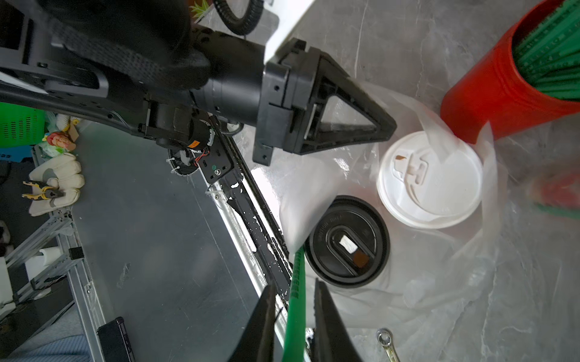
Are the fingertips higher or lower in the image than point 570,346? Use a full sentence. The fingertips are higher in the image.
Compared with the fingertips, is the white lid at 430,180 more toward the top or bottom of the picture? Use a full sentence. The white lid at 430,180 is nearer the top of the picture than the fingertips.
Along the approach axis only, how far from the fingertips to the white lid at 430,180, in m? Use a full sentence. The forward distance from the fingertips along the approach axis to the white lid at 430,180 is 0.100 metres.
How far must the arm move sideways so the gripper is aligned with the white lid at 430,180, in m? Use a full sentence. The horizontal offset in the image from the tool tip to the white lid at 430,180 is 0.124 metres to the right.
